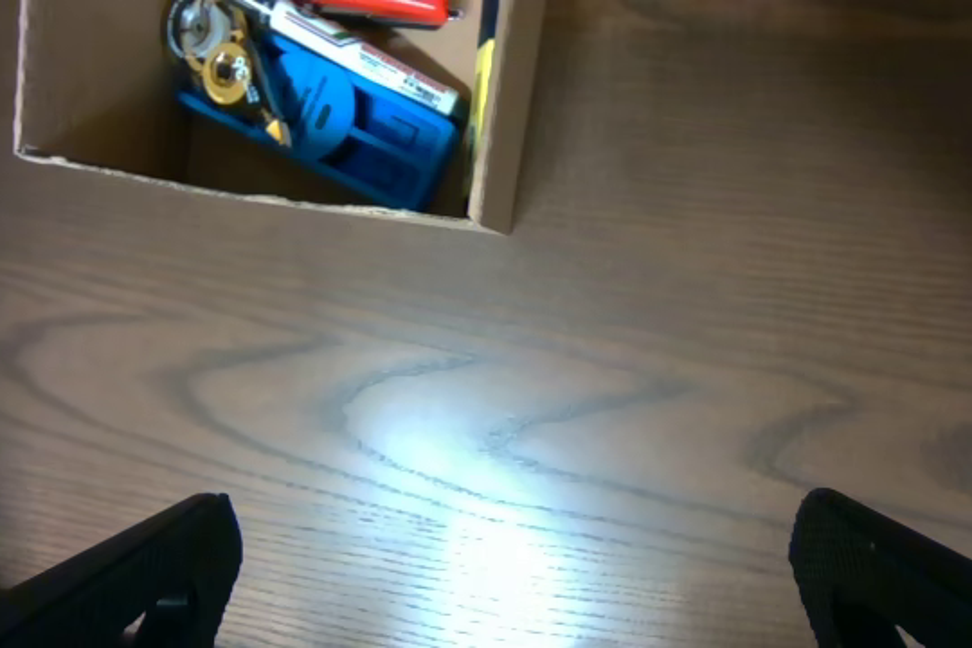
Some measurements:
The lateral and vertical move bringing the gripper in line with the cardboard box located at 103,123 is 18.8 cm to the left and 4.4 cm up.
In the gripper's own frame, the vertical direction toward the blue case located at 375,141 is up.
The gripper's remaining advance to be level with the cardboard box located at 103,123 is 20.5 cm.
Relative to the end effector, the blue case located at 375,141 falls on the left.
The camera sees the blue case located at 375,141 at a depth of 28.8 cm.
